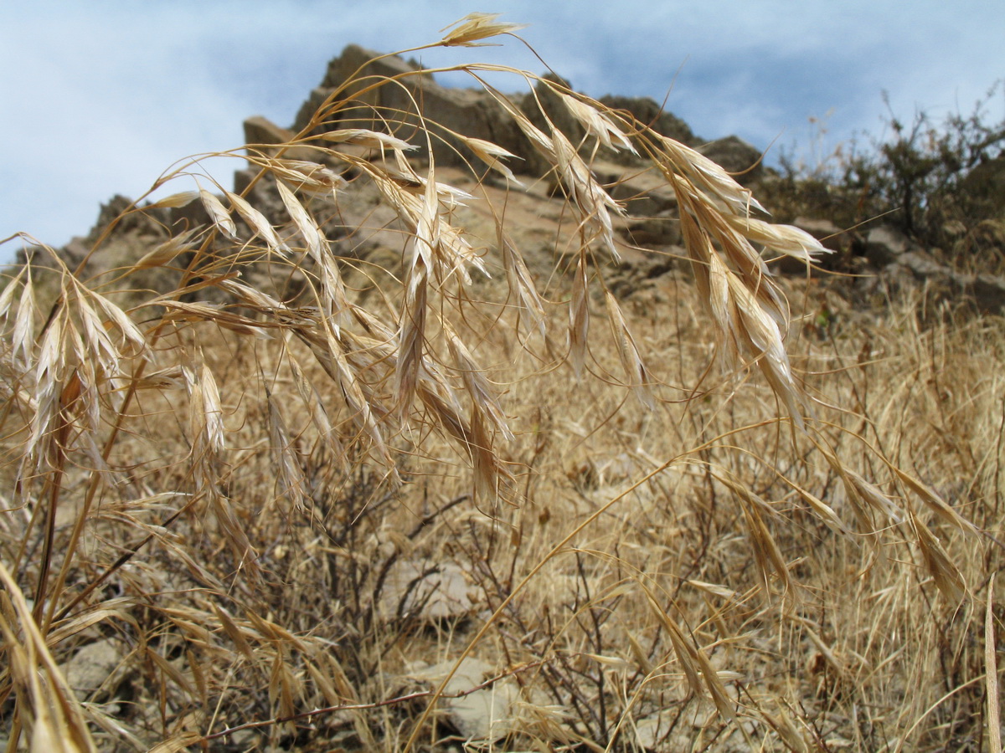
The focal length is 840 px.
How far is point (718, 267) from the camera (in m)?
0.935
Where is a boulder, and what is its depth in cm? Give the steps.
Pixel: (476, 704)
Edge pixels: (434, 664), (509, 731)
Span in the image = √((509 − 434)² + (731 − 664)²) = 101 px
Actual span ≈ 15.0 cm
Depth = focal length × actual span ÷ span in the image = 840 × 15.0 ÷ 101 = 124.8 cm
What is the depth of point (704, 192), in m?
0.951
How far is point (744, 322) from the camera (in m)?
0.924
